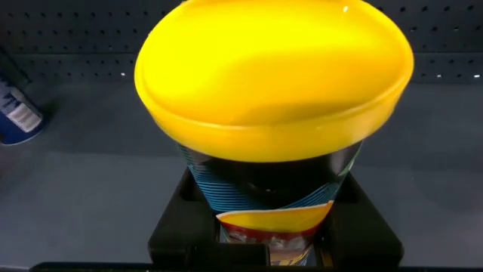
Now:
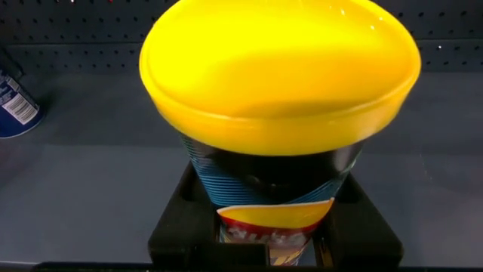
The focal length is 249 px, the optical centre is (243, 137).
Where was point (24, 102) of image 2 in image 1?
[28, 111]
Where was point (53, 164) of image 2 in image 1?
[53, 172]
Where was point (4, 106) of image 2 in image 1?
[8, 115]
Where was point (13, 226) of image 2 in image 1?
[14, 232]
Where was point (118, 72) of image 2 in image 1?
[118, 80]
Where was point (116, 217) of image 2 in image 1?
[111, 225]
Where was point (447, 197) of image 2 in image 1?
[434, 212]
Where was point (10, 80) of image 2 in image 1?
[14, 91]
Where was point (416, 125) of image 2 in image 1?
[409, 138]
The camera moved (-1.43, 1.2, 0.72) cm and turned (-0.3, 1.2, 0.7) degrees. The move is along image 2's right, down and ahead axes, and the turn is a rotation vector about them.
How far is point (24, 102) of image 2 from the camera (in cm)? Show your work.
Same point in image 1: (28, 111)
Lens distortion: small
With the camera's turn undone = (28, 111) rotated by (0.3, -1.2, -0.7) degrees = (18, 112)
Shift in y = 112 − 102 = 10 px
Pixels from centre = 112 − 137 = -25 px
Depth = (focal length × move down − pixels from centre × move ahead) ÷ shift = (249 × 1.2 − (-25) × 0.72) ÷ 10 = (298.8 − (-18)) ÷ 10 = 316.8 ÷ 10 = 31.7 cm
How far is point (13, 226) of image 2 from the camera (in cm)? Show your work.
Same point in image 1: (14, 232)
Lens distortion: small
With the camera's turn undone = (14, 232) rotated by (0.3, -1.2, -0.7) degrees = (6, 235)
Shift in y = 235 − 226 = 9 px, too small to triangulate
Estimated depth ≈ 23.7 cm
